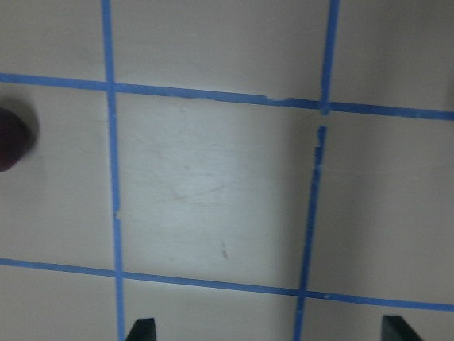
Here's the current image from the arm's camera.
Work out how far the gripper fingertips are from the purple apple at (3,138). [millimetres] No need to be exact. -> 368 millimeters
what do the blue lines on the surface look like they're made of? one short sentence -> They look like strips of adhesive tape.
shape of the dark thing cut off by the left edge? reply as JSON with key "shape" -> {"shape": "round"}
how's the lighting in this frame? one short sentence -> The lighting is fairly dim, with a soft reflection on the pale surface.
